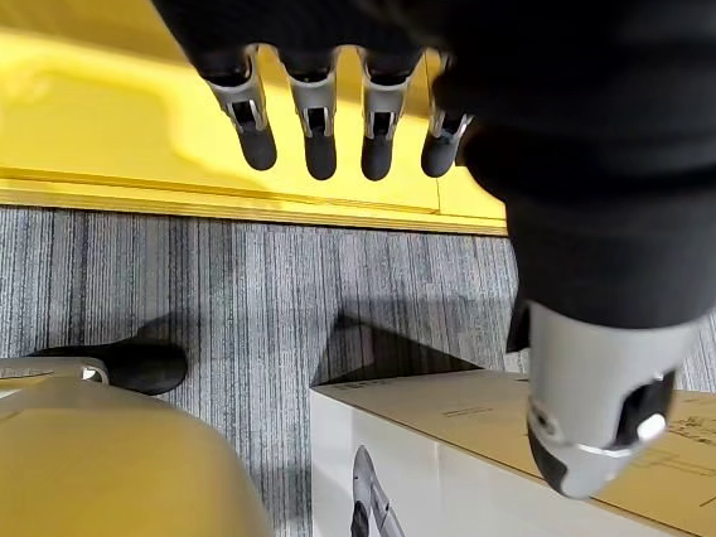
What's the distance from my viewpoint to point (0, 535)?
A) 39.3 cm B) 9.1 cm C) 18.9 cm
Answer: B)
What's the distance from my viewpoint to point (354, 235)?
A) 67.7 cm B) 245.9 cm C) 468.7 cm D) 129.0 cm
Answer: A)
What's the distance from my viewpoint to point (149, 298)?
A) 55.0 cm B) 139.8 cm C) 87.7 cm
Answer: A)
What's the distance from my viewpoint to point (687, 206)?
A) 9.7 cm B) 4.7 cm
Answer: B)
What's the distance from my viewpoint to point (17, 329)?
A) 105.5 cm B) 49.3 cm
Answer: B)
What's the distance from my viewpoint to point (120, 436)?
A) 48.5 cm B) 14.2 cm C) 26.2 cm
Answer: B)
